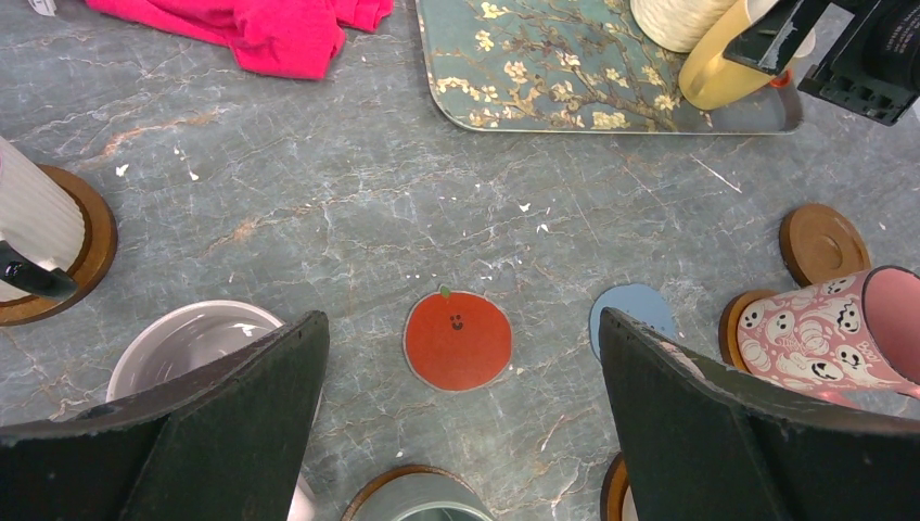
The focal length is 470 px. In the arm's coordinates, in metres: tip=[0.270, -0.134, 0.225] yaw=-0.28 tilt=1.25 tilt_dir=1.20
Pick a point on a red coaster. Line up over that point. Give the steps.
Red coaster: at (458, 328)
Going straight down, the gripper lands at: (388, 385)
Error right in the picture ~ 0.052 m
Error up in the picture ~ 0.044 m
Picture right, in the arm's axes = (cos(yaw), sin(yaw)) = (cos(-0.28), sin(-0.28)) = (0.961, -0.276)
Picture up, in the arm's axes = (-sin(yaw), cos(yaw)) = (0.276, 0.961)
Move = error right * picture right + error up * picture up = 0.052 * (0.961, -0.276) + 0.044 * (0.276, 0.961) = (0.062, 0.028) m
Target = tip + move = (0.270, -0.134) + (0.062, 0.028) = (0.332, -0.106) m
Length of the move = sqrt(0.062**2 + 0.028**2) = 0.068 m
Lined up before the move (within 0.02 m)? 0.068 >= 0.02, so no
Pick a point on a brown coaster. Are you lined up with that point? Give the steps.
Brown coaster: at (27, 309)
Going straight down, the gripper lands at: (388, 385)
Error right in the picture ~ -0.227 m
Error up in the picture ~ 0.039 m
Picture right, in the arm's axes = (cos(yaw), sin(yaw)) = (cos(-0.28), sin(-0.28)) = (0.961, -0.276)
Picture up, in the arm's axes = (-sin(yaw), cos(yaw)) = (0.276, 0.961)
Move = error right * picture right + error up * picture up = -0.227 * (0.961, -0.276) + 0.039 * (0.276, 0.961) = (-0.207, 0.100) m
Target = tip + move = (0.270, -0.134) + (-0.207, 0.100) = (0.063, -0.034) m
Length of the move = sqrt((-0.207)**2 + 0.100**2) = 0.230 m
Lined up (within 0.02 m)? 0.230 >= 0.02, so no
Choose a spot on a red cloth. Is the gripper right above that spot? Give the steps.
Red cloth: at (282, 35)
Going straight down, the gripper lands at: (388, 385)
Error right in the picture ~ -0.102 m
Error up in the picture ~ 0.261 m
Picture right, in the arm's axes = (cos(yaw), sin(yaw)) = (cos(-0.28), sin(-0.28)) = (0.961, -0.276)
Picture up, in the arm's axes = (-sin(yaw), cos(yaw)) = (0.276, 0.961)
Move = error right * picture right + error up * picture up = -0.102 * (0.961, -0.276) + 0.261 * (0.276, 0.961) = (-0.026, 0.279) m
Target = tip + move = (0.270, -0.134) + (-0.026, 0.279) = (0.244, 0.145) m
Length of the move = sqrt((-0.026)**2 + 0.279**2) = 0.280 m
Lined up (within 0.02 m)? 0.280 >= 0.02, so no
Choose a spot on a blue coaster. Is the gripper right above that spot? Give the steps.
Blue coaster: at (634, 299)
Going straight down, the gripper lands at: (388, 385)
Error right in the picture ~ 0.214 m
Error up in the picture ~ 0.078 m
Picture right, in the arm's axes = (cos(yaw), sin(yaw)) = (cos(-0.28), sin(-0.28)) = (0.961, -0.276)
Picture up, in the arm's axes = (-sin(yaw), cos(yaw)) = (0.276, 0.961)
Move = error right * picture right + error up * picture up = 0.214 * (0.961, -0.276) + 0.078 * (0.276, 0.961) = (0.227, 0.016) m
Target = tip + move = (0.270, -0.134) + (0.227, 0.016) = (0.497, -0.118) m
Length of the move = sqrt(0.227**2 + 0.016**2) = 0.228 m
Lined up (within 0.02 m)? 0.228 >= 0.02, so no
